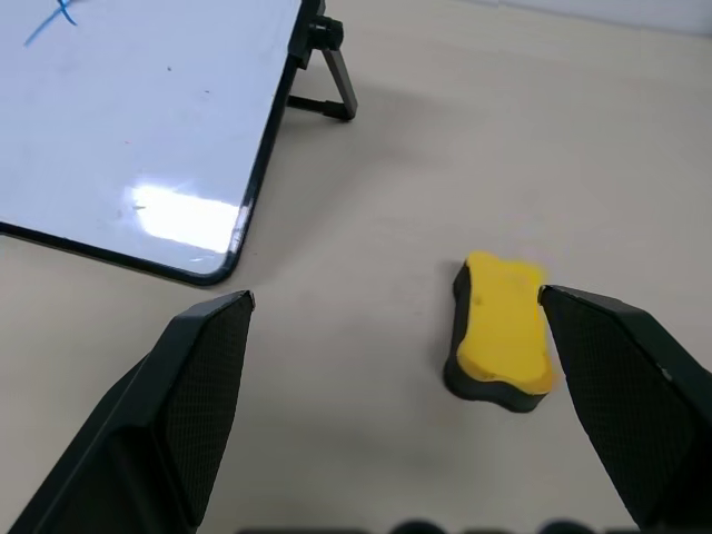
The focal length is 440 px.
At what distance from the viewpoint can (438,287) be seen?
0.22 meters

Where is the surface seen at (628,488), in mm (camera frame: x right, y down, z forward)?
(46, 37, 72)

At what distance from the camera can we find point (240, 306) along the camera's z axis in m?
0.10

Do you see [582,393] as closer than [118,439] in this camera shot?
No

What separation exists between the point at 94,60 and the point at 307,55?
0.10m

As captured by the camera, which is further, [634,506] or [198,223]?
[198,223]

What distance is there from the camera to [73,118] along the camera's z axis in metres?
0.21

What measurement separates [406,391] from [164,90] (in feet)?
0.58

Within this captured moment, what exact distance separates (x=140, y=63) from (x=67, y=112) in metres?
0.04

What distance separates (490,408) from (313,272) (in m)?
0.10

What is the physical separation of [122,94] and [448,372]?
0.20 metres

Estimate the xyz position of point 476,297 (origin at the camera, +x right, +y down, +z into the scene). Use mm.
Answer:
(55, 13, 188)

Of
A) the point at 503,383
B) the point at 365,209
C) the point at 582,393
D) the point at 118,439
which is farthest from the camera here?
the point at 365,209

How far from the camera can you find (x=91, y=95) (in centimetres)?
20.7

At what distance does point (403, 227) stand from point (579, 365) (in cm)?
15.6

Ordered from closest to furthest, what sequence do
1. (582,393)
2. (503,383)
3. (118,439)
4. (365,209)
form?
(118,439) < (582,393) < (503,383) < (365,209)

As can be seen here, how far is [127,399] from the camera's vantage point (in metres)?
0.06

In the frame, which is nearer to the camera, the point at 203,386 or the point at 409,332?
the point at 203,386

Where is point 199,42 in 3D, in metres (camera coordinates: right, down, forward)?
(-0.071, -0.107, 0.206)

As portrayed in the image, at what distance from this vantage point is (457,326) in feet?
0.63

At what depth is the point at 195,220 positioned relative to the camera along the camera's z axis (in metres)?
0.20

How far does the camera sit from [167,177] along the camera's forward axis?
199mm

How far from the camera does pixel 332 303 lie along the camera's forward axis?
20.7cm
